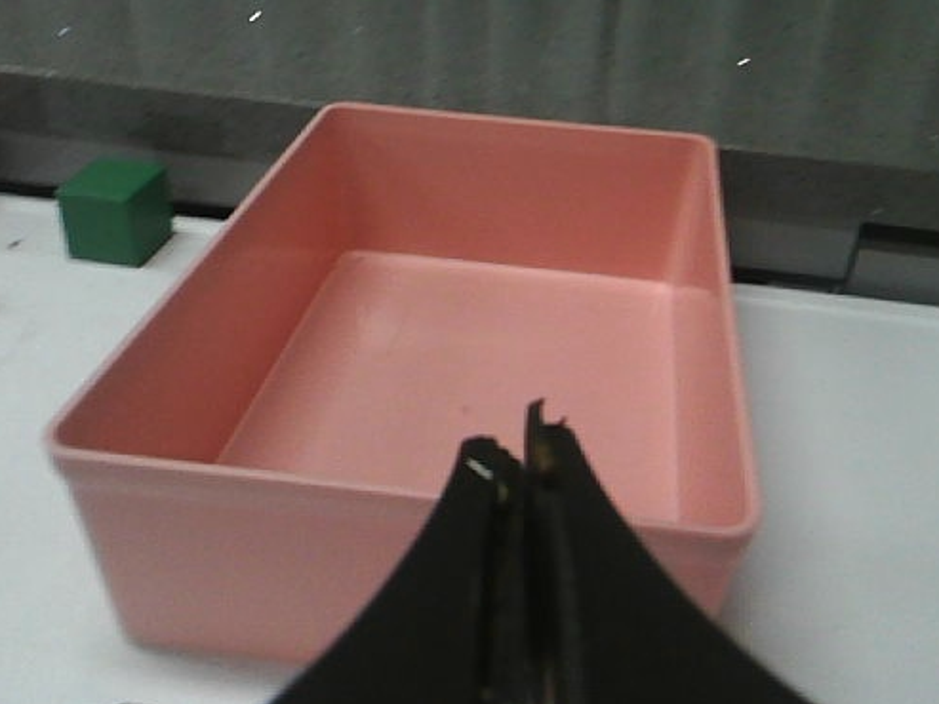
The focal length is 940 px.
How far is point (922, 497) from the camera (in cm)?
45.1
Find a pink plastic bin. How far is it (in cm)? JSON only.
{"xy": [429, 271], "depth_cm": 60.2}
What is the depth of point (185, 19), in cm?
72.7
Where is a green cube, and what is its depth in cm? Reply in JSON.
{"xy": [117, 214], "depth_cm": 57.6}
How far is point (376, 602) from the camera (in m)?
0.077
